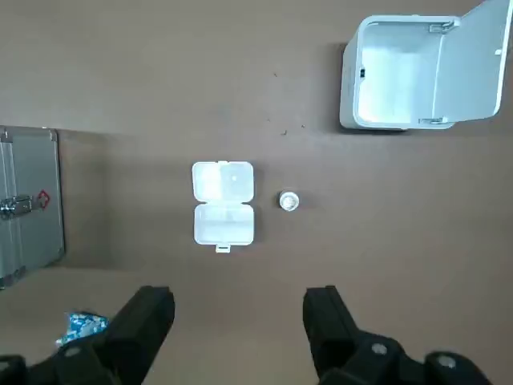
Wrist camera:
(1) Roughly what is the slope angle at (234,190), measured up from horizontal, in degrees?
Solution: 9
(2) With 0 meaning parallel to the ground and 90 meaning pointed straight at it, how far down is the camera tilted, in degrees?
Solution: 81
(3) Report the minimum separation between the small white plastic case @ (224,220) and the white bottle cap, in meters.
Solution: 0.05
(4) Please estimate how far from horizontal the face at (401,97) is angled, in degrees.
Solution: 2
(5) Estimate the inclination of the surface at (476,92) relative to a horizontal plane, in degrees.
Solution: 88
